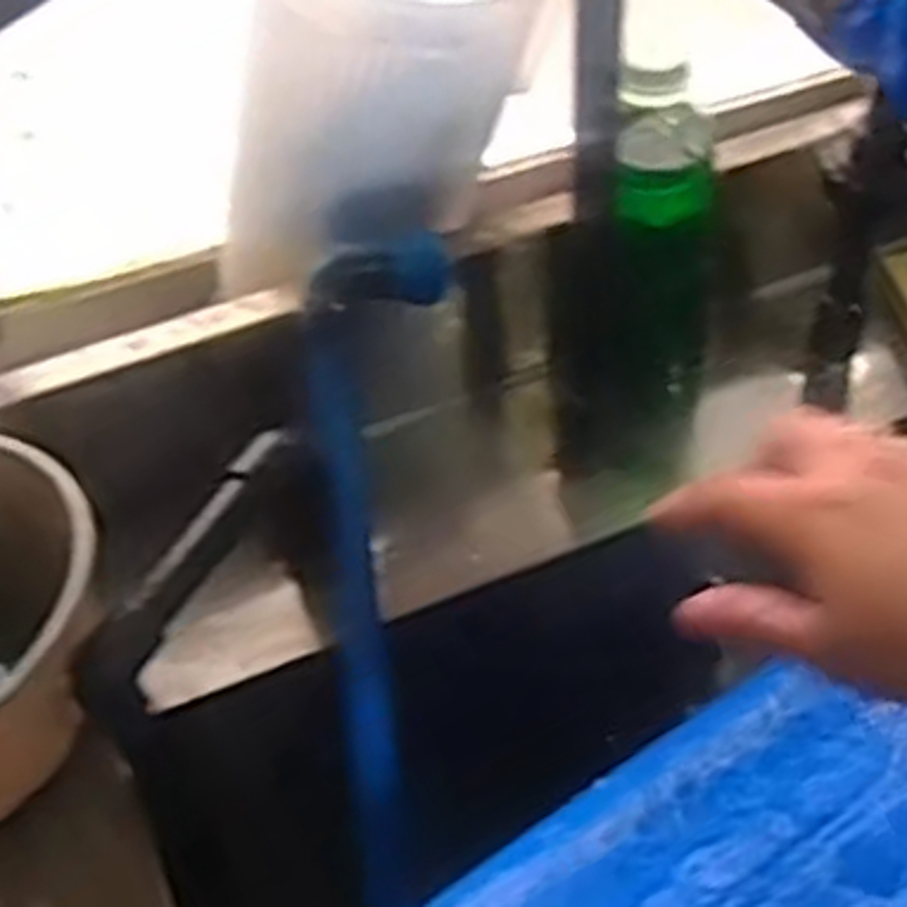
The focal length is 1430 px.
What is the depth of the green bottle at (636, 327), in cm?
71.3
